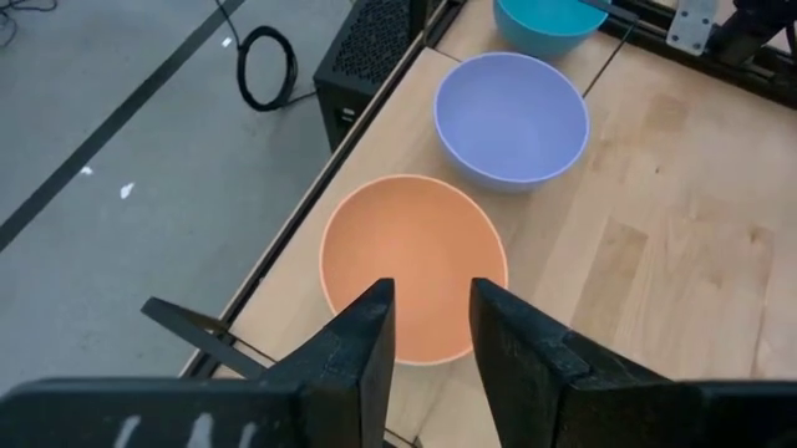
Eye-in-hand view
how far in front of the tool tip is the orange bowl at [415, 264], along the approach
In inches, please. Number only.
9.2
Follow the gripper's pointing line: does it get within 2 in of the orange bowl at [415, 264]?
nope
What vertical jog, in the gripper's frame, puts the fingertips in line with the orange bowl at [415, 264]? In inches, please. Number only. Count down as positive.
3.9
